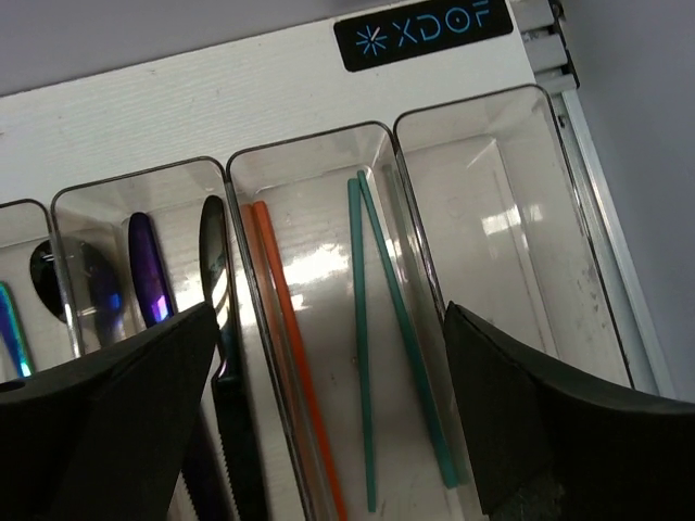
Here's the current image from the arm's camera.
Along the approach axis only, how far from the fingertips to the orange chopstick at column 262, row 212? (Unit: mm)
97 millimetres
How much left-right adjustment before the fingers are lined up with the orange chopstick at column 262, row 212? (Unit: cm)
4.4 centimetres left
